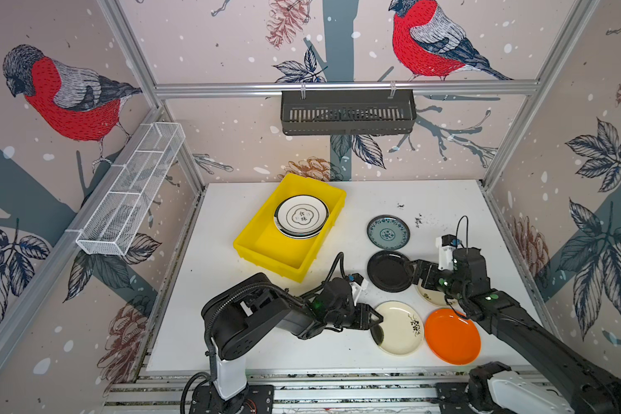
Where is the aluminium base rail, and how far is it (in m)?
(142, 410), 0.740 m
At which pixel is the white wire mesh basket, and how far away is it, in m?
(153, 151), 0.911 m
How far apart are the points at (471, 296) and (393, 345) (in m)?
0.28
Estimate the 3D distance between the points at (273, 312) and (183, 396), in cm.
41.7
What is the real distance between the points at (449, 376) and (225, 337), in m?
0.64
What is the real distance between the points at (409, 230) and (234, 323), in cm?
74.8
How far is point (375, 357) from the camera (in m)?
0.83
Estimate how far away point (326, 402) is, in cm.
75.7
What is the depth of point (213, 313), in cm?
49.7
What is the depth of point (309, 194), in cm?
117.3
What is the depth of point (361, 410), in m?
0.73
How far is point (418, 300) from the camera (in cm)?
91.9
